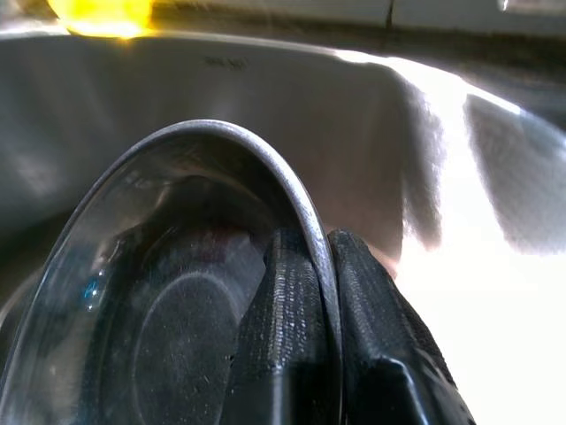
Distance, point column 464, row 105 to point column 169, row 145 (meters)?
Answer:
About 0.181 m.
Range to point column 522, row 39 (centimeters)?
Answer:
About 26.8 cm.
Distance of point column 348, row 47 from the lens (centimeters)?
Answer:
About 26.7 cm.
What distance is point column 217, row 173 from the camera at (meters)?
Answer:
About 0.141 m.
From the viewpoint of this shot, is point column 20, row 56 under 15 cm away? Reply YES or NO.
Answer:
NO.
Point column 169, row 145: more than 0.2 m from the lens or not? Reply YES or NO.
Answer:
NO.
